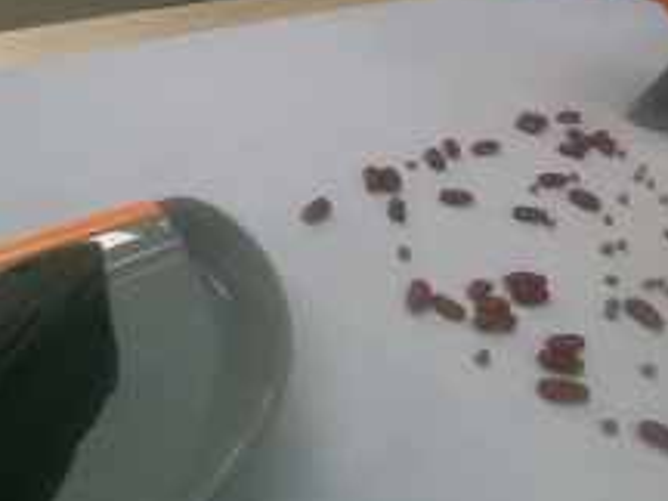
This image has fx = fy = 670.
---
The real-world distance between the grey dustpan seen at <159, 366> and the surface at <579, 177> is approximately 229 millimetres.
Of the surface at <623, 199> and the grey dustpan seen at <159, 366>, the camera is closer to the grey dustpan seen at <159, 366>.
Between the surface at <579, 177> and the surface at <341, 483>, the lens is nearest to the surface at <341, 483>.
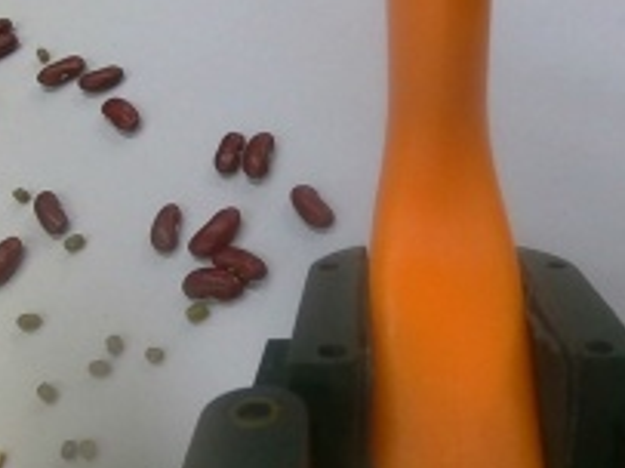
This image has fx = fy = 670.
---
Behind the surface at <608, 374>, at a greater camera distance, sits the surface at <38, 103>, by 168 millimetres.
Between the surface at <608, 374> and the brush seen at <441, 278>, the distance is 23 millimetres.
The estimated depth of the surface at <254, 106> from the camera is 219 millimetres.
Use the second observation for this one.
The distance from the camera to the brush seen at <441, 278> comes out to 84 millimetres.
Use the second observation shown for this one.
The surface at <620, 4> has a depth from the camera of 211 millimetres.
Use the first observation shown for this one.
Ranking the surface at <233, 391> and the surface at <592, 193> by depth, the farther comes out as the surface at <592, 193>.
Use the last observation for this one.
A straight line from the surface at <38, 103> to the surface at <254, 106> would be 77 millimetres long.
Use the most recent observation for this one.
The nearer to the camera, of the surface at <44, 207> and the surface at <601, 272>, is the surface at <601, 272>.
